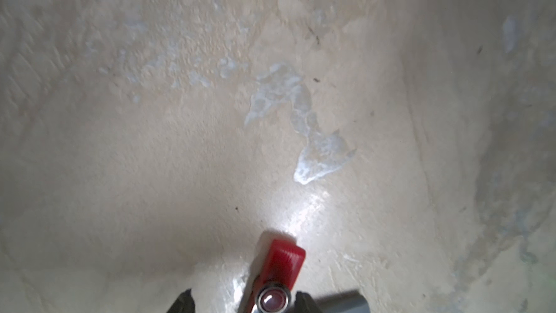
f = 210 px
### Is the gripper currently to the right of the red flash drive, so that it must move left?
no

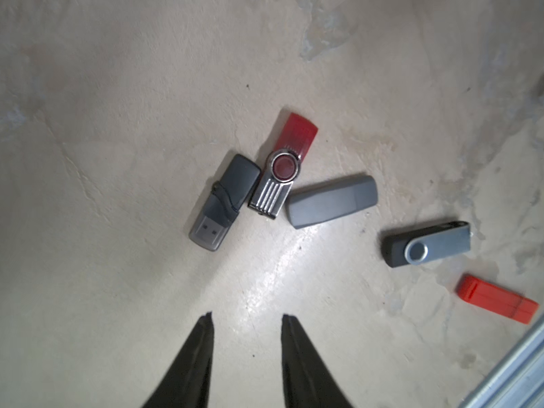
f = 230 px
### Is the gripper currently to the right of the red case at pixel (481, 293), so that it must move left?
no

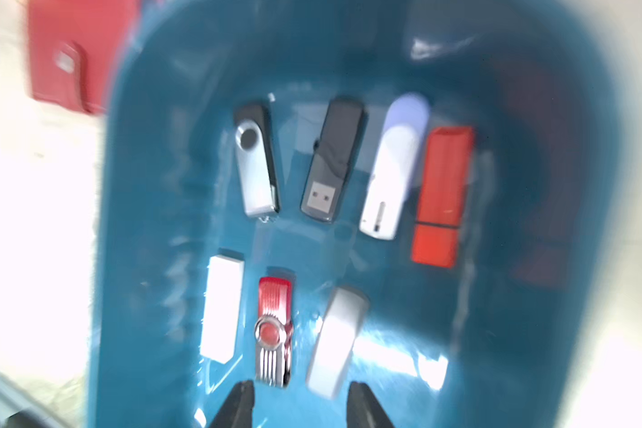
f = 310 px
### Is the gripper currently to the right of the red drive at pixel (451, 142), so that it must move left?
no

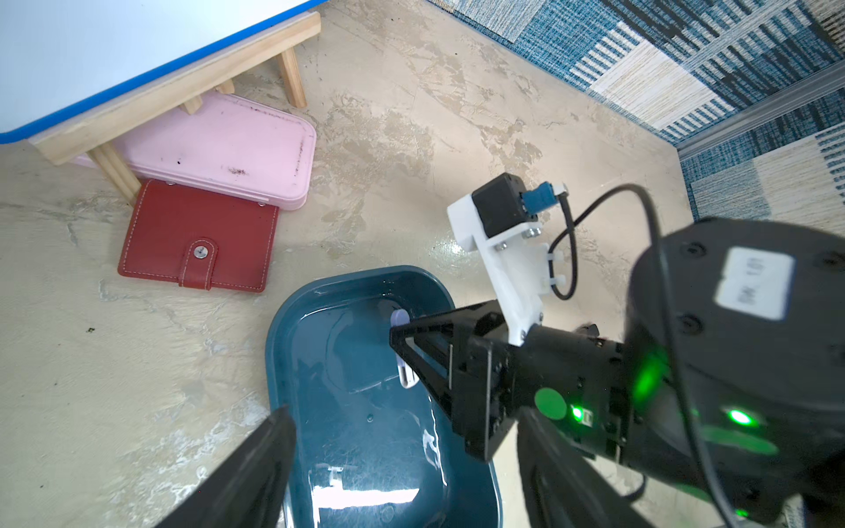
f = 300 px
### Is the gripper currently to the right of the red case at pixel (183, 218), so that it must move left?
yes

